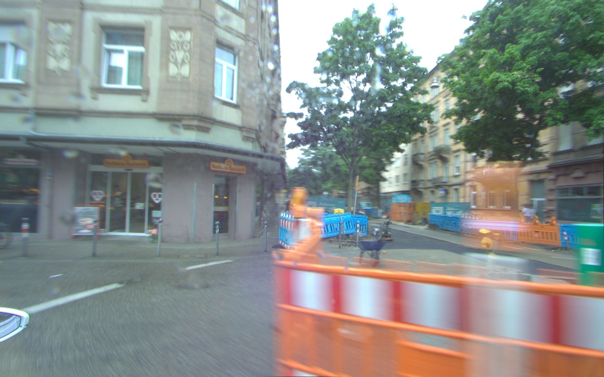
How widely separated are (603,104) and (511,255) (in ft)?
30.7

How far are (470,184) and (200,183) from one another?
95.7 ft

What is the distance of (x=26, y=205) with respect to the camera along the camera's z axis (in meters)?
10.2

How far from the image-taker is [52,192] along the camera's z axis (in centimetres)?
1026

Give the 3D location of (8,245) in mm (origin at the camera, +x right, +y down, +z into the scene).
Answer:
(-8349, 1399, 8777)

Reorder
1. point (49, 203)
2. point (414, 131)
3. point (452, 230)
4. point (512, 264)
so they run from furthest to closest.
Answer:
1. point (452, 230)
2. point (414, 131)
3. point (49, 203)
4. point (512, 264)

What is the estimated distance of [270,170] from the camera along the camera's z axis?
15145mm

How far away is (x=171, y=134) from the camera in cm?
1065

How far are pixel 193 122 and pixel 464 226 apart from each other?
17.7 metres

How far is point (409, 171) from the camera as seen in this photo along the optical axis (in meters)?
47.6

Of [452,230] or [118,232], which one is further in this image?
[452,230]

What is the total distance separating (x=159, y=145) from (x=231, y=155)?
2.27m

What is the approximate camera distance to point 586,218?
62.8 feet

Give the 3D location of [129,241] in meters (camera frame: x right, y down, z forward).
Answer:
(-5.69, 1.49, 10.19)

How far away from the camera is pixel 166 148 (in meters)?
9.76

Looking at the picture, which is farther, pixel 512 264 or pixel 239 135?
pixel 239 135

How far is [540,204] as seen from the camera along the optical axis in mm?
22758

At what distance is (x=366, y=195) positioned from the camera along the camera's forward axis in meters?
73.7

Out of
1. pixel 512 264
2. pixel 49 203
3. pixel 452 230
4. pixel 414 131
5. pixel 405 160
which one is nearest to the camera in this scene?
pixel 512 264

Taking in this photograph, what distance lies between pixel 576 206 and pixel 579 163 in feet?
8.61

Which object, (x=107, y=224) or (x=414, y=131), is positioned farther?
(x=414, y=131)

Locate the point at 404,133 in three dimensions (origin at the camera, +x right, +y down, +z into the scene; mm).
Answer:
(6279, -3567, 18999)

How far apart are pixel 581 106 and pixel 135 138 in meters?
19.3
